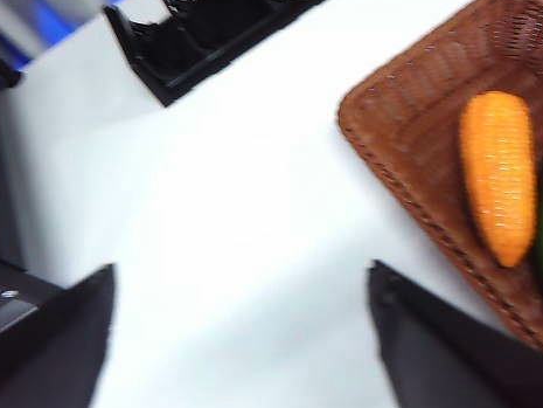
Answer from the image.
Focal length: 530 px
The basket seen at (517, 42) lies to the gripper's right.
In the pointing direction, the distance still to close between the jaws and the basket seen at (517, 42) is 36.3 cm.
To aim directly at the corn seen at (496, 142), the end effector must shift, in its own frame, down.
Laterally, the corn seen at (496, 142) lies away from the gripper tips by 18.8 cm right.
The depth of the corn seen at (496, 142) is 39.5 cm.
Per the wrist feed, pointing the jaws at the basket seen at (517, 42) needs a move up.
